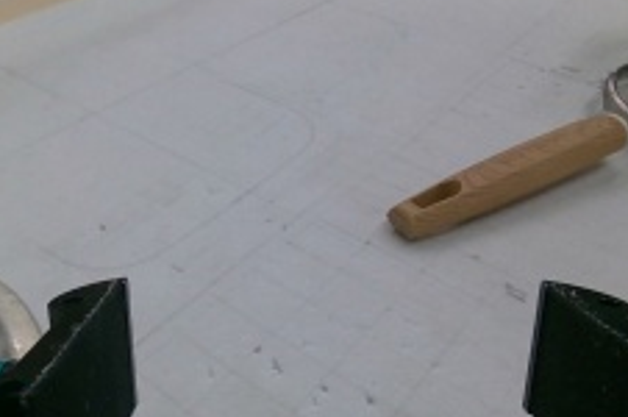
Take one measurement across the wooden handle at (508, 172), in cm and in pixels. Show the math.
Physical size ≈ 2.1 cm
Opposite edges: (500, 153), (520, 198)
Size in pixels = √((520 - 500)² + (198 - 153)²) = 49 px
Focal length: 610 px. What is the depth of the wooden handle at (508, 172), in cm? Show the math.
Depth = focal length · physical size / size in pixels = 610 · 2.1 / 49 = 26.1 cm
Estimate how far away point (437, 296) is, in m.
0.217
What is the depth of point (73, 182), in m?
0.261
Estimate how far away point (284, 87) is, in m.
0.326
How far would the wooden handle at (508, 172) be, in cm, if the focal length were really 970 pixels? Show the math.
Depth = focal length · physical size / size in pixels = 970 · 2.1 / 49 = 41.6 cm
